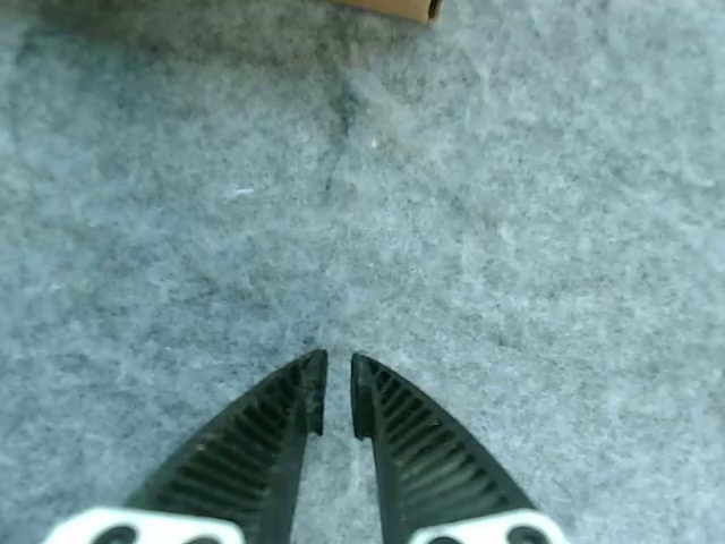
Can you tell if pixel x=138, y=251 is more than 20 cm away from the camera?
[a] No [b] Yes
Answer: a
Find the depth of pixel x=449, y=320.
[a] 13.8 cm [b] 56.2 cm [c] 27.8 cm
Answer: a
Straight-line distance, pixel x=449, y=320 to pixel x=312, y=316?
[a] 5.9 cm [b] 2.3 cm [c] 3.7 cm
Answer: c
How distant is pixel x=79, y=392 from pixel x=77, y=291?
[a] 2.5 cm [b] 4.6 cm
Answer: a
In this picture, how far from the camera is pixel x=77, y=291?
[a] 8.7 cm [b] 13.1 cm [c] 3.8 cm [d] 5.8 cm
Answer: b
